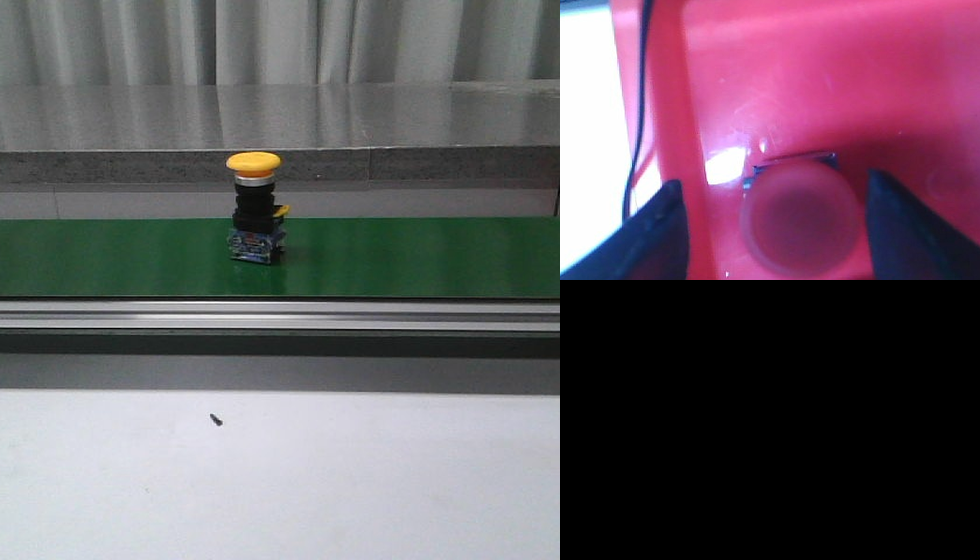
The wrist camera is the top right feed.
(1) How far ahead of the fingertips is the red button at (798, 214), measured along the gripper's pointing direction?
Solution: 2.2cm
(2) Up or down, going by the wrist camera, to point the end effector at the red button at (798, 214)?
Solution: down
(3) Which side of the fingers is the red button at (798, 214) on, and how far over?
Solution: right by 0.5cm
